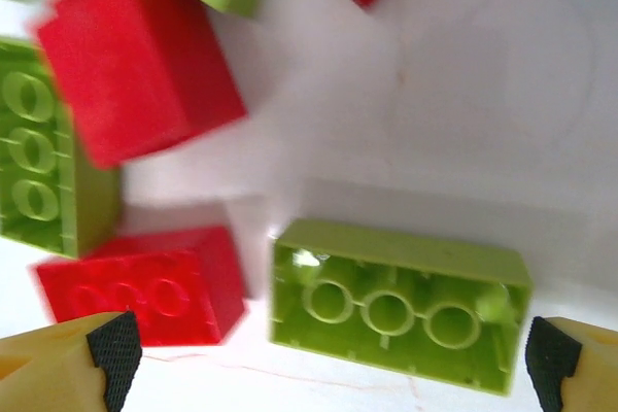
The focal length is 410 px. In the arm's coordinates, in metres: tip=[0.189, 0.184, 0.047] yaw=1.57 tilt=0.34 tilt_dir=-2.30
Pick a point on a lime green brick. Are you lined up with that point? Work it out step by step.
Lime green brick: at (434, 308)
Where the gripper would land: (347, 302)
Gap right in the image: about 0.022 m
Gap up in the image: about 0.001 m
Image right, in the arm's axes = (cos(yaw), sin(yaw)) = (cos(1.57), sin(1.57)) = (0.001, 1.000)
Image up, in the arm's axes = (-sin(yaw), cos(yaw)) = (-1.000, 0.001)
Move = gap right * image right + gap up * image up = 0.022 * (0.001, 1.000) + 0.001 * (-1.000, 0.001) = (-0.001, 0.022) m
New position = tip + move = (0.189, 0.184) + (-0.001, 0.022) = (0.188, 0.206) m
Distance to move = sqrt((-0.001)^2 + 0.022^2) = 0.022 m
Lined up (within 0.02 m)? 0.022 >= 0.02, so no
